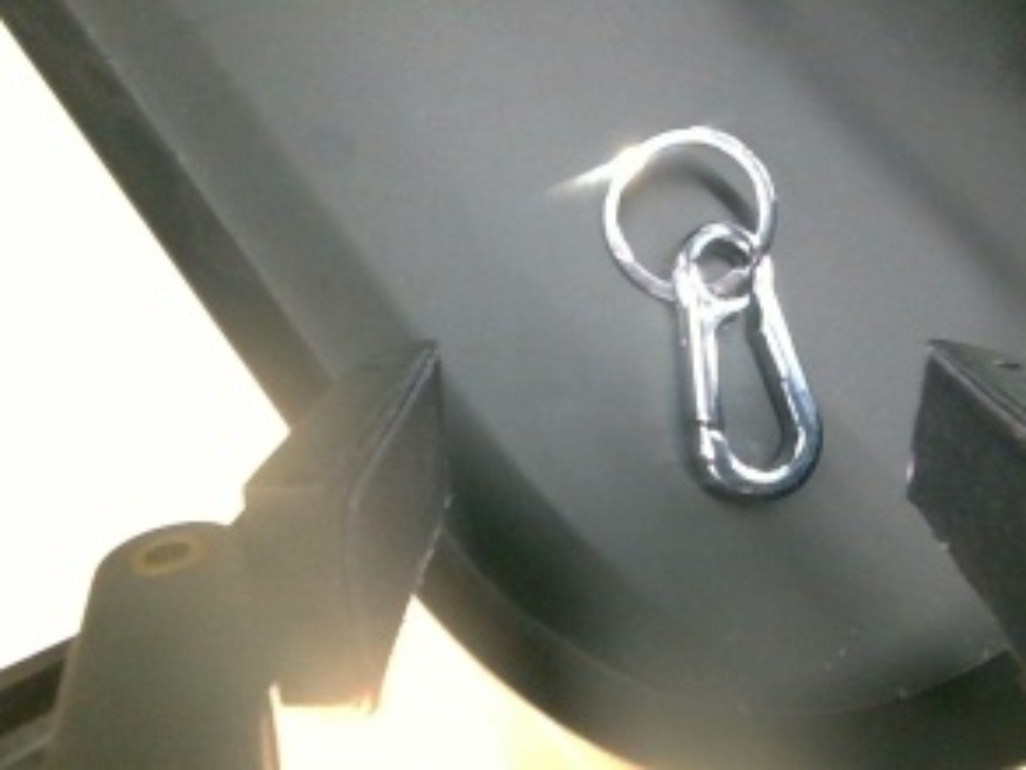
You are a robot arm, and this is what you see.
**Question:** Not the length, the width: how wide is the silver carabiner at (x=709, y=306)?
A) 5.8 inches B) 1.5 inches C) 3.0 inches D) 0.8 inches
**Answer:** D

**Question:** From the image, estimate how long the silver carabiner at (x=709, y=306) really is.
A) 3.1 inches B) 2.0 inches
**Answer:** B

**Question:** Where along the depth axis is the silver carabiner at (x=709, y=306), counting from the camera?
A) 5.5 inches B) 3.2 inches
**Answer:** A

